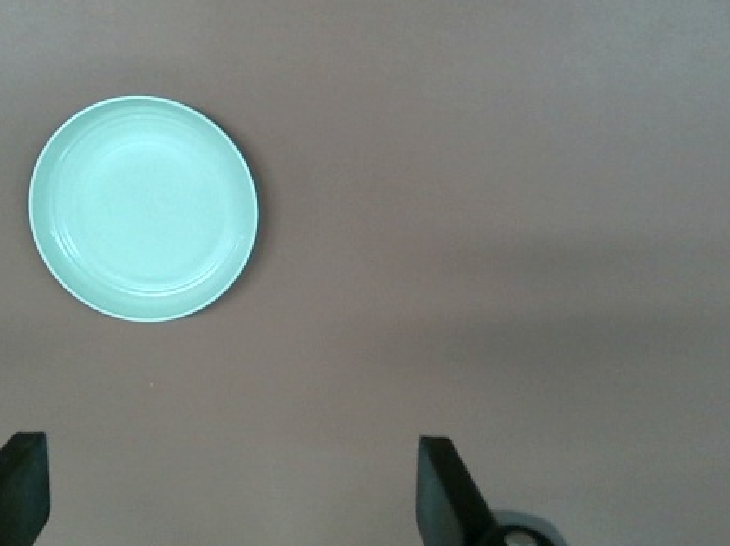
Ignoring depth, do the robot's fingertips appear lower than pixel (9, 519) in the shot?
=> No.
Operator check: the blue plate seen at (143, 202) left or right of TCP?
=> Left, that's it.
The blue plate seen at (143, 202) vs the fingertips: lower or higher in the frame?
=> In the frame, the blue plate seen at (143, 202) appears higher than the fingertips.
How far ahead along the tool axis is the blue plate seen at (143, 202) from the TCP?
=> Around 0.408 meters to go.
